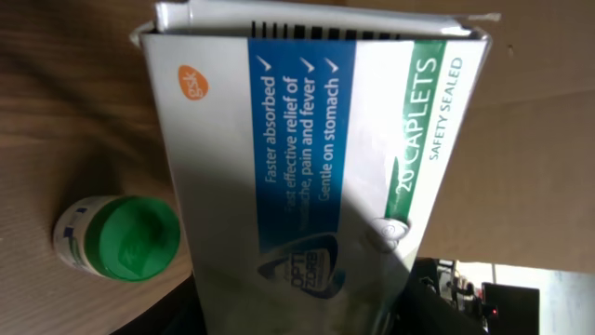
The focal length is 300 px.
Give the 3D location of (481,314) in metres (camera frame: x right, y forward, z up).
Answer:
(1.192, 1.967, -0.968)

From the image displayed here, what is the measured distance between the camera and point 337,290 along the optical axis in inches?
2.96

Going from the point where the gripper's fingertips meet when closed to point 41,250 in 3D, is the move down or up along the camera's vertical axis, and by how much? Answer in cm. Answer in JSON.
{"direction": "down", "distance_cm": 3.4}

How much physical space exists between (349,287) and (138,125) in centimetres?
31.5

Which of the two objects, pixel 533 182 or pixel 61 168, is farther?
pixel 533 182

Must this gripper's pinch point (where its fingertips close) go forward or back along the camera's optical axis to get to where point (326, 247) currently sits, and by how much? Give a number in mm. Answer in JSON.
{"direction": "back", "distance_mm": 24}

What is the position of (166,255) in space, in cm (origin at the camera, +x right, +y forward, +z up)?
(-11.1, 25.0, -7.3)

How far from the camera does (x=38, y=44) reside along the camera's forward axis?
0.25m

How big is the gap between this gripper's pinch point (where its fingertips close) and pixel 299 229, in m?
0.03

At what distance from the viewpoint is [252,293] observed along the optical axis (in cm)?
7.6

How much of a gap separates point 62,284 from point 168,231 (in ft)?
0.34

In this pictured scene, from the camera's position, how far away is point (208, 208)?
0.07 m

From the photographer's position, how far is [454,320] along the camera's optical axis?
0.06m

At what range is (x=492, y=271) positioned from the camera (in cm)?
261.8

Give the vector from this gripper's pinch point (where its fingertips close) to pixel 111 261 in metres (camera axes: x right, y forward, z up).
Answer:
(-0.134, 0.118, -0.033)

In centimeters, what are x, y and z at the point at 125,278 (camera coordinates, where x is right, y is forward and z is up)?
(-13.0, 22.3, -8.2)

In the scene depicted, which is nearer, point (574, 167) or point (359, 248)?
point (359, 248)

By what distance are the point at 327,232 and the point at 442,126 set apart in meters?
0.03

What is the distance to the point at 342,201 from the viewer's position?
6.7 cm

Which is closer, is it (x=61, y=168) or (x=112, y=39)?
(x=61, y=168)

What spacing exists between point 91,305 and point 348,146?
32.1 cm

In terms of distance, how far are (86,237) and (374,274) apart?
226 millimetres

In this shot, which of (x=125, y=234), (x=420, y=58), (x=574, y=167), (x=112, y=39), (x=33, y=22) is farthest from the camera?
(x=574, y=167)

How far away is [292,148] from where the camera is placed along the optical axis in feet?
0.20

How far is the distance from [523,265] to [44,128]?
36.93 inches

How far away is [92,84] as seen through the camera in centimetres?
28.2

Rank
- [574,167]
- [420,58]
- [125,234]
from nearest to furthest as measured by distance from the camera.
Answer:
[420,58], [125,234], [574,167]
